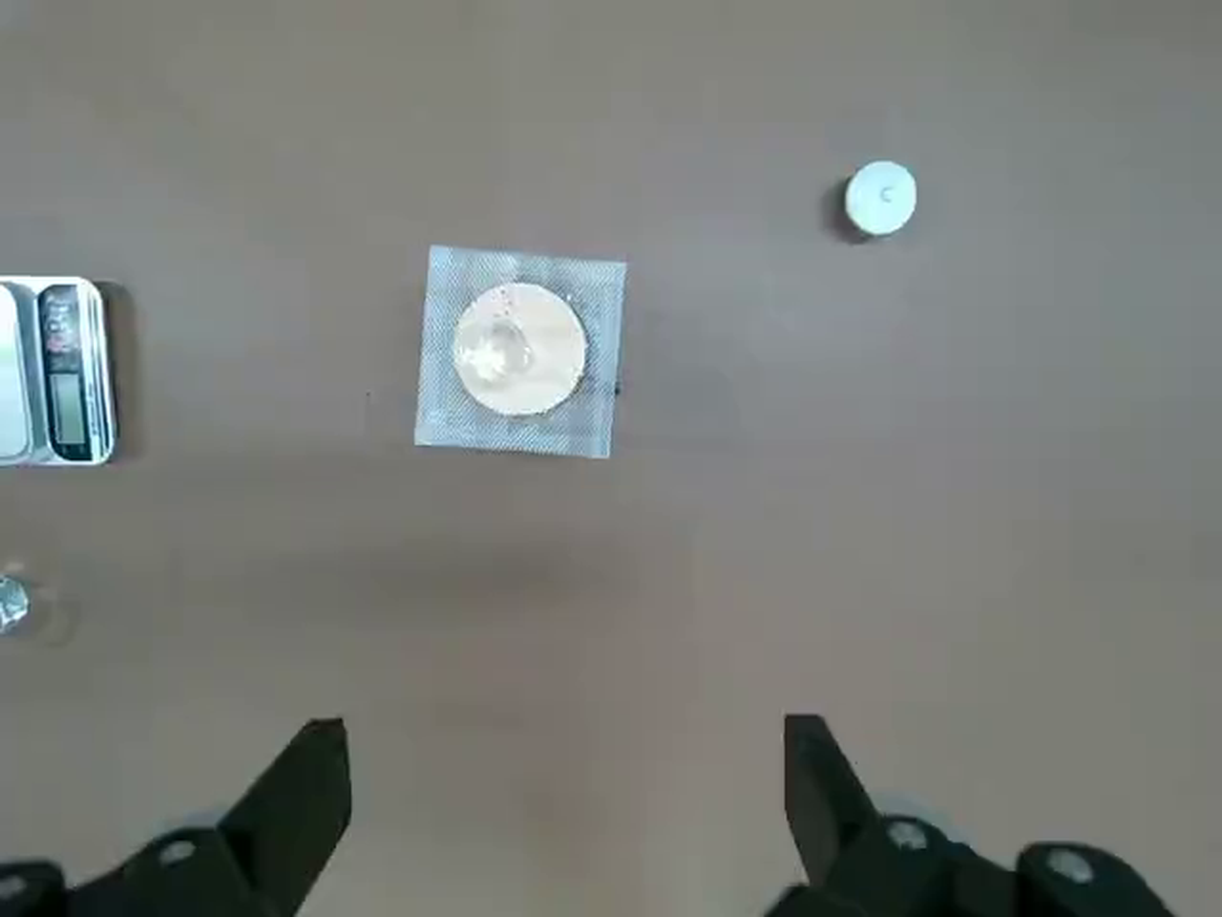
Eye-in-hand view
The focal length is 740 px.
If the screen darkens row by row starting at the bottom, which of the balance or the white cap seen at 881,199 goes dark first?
The balance
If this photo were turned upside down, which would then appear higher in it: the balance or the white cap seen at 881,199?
The balance
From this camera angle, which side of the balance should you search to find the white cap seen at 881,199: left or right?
Right
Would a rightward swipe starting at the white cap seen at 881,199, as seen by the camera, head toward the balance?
No
